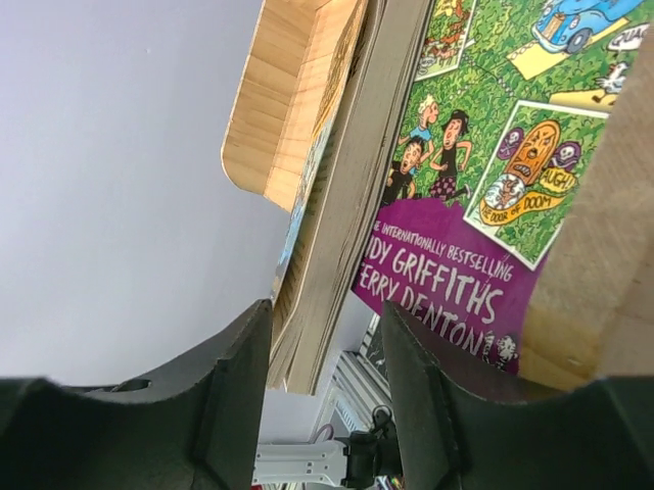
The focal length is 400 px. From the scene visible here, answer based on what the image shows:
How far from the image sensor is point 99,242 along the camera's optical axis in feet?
2.376

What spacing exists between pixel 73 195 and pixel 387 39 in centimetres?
69.5

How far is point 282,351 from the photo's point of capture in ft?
0.596

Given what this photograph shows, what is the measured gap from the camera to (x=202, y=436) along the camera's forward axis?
69 mm

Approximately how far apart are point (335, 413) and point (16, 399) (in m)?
1.035

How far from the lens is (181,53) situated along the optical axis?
0.671m

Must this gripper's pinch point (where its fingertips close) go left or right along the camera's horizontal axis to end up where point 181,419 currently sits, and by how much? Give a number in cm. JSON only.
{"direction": "left", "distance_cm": 2.1}

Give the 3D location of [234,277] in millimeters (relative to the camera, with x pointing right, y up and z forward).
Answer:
(-203, -59, 843)

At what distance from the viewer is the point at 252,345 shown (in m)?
0.111

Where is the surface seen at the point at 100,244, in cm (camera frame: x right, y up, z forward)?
(-42.1, 0.9, 72.6)

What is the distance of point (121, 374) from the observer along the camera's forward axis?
0.826 metres

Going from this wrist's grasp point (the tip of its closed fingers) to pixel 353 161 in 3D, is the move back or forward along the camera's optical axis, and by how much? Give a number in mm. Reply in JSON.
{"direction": "forward", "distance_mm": 26}

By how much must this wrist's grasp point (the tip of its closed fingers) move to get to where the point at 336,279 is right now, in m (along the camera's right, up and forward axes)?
(0.004, 0.006, 0.032)

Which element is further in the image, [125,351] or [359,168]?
[125,351]

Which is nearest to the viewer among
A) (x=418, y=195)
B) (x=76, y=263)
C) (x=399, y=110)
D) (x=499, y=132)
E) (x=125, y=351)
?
(x=499, y=132)

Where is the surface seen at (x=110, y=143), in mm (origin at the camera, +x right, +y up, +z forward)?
(-376, 181, 677)

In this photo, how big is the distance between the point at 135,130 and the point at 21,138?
0.546 ft

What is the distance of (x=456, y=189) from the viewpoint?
0.433 feet

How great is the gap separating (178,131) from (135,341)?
0.432 m

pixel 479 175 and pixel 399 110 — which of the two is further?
pixel 399 110

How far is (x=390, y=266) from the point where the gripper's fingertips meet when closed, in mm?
30

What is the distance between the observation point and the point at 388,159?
0.567 ft

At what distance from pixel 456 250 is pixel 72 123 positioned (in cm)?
72.6

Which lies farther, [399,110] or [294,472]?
[294,472]

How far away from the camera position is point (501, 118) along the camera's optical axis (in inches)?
4.70

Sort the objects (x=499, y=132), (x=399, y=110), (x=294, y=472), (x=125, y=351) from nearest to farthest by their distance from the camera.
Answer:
(x=499, y=132) < (x=399, y=110) < (x=294, y=472) < (x=125, y=351)

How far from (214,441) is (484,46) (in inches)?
5.53
